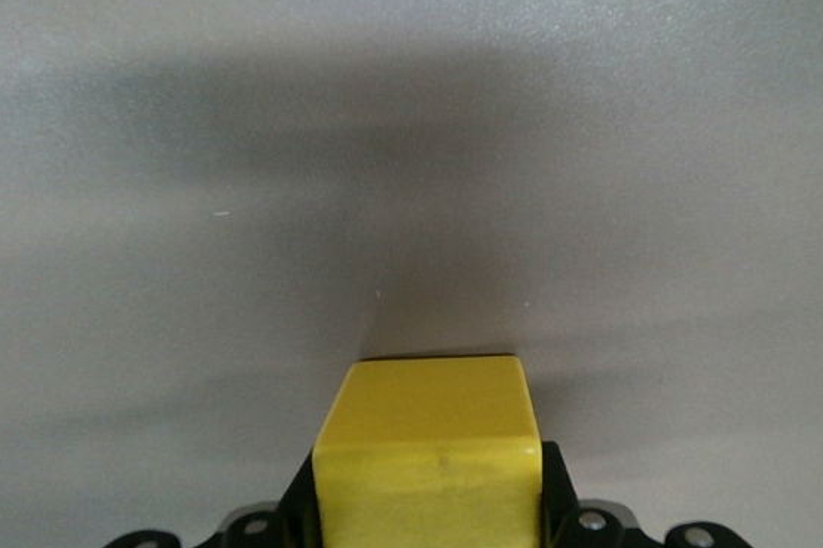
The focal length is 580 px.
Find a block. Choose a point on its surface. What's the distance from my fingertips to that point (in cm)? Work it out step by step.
Where the fingertips would meet: pixel (436, 468), depth ≈ 16.4 cm
Block: pixel (428, 481), depth ≈ 12.3 cm
Forward = object depth - fingertip depth = 12.3 - 16.4 = -4.1 cm
Right of the fingertips ≈ 0.1 cm
Down from the fingertips ≈ -1.2 cm
Straight-line distance = √(forward² + right² + down²) = √((-4.1)² + 0.1² + (-1.2)²) = 4.3 cm
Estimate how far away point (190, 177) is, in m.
0.149
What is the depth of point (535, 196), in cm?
15.2
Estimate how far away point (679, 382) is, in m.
0.171
